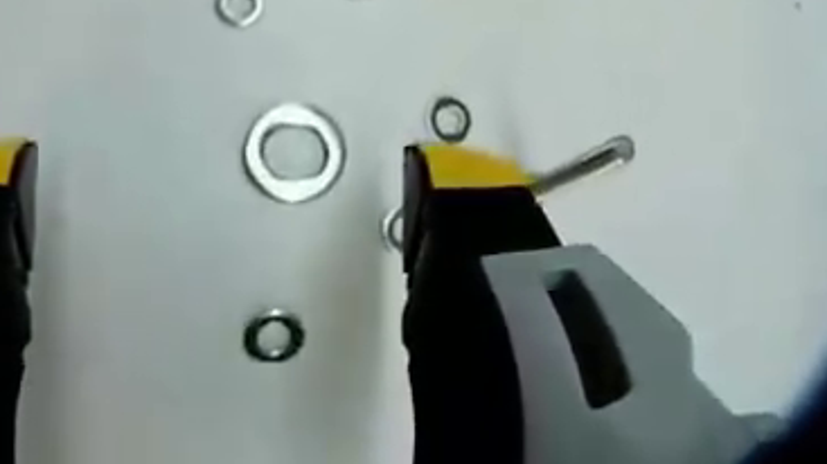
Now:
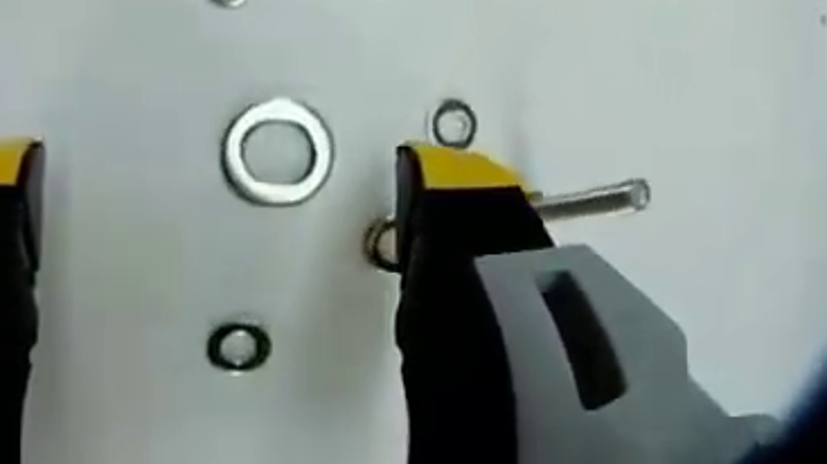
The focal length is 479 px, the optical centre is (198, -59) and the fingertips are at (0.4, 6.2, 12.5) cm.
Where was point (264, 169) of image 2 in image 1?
[283, 169]
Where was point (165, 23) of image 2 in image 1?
[179, 45]
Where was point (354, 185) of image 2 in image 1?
[365, 180]
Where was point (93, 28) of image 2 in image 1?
[113, 51]
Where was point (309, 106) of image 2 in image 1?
[319, 110]
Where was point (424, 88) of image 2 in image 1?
[421, 91]
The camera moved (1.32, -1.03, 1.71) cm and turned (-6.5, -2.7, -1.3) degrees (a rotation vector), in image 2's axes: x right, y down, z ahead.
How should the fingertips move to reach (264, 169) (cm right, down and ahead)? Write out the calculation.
Match in image 1: (283, 169)
Lens distortion: large, but it mostly cancels out here
Corrected for the turn = (283, 169) rotated by (6.5, 2.7, 1.3) degrees = (298, 109)
Parallax in y = 109 - 169 = -60 px
Pixels from centre = 109 - (-59) = 168 px
Depth = (focal length * move down - pixels from centre * move ahead) / parallax = (479 * (-1.03) - 168 * 1.71) / (-60) = (-493.37 - 287.28) / (-60) = -780.65 / (-60) = 13.0 cm
Right of the camera ~ 2.0 cm
Down from the camera ~ 6.8 cm
From the fingertips = (right, down, depth) - fingertips = (2.0, 6.8, 13.0) - (0.4, 6.2, 12.5) = (1.6, 0.6, 0.5) cm
Would the fingertips close on that exact spot? yes
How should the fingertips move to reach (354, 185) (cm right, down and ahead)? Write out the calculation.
Match in image 1: (365, 180)
Lens distortion: large, but it mostly cancels out here
Corrected for the turn = (365, 180) rotated by (6.5, 2.7, 1.3) degrees = (377, 123)
Parallax in y = 123 - 185 = -62 px
Pixels from centre = 123 - (-59) = 182 px
Depth = (focal length * move down - pixels from centre * move ahead) / parallax = (479 * (-1.03) - 182 * 1.71) / (-62) = (-493.37 - 311.22) / (-62) = -804.59 / (-62) = 13.0 cm
Right of the camera ~ 4.9 cm
Down from the camera ~ 7.6 cm
From the fingertips = (right, down, depth) - fingertips = (4.9, 7.6, 13.0) - (0.4, 6.2, 12.5) = (4.5, 1.4, 0.5) cm
Would the fingertips close on that exact spot? maybe
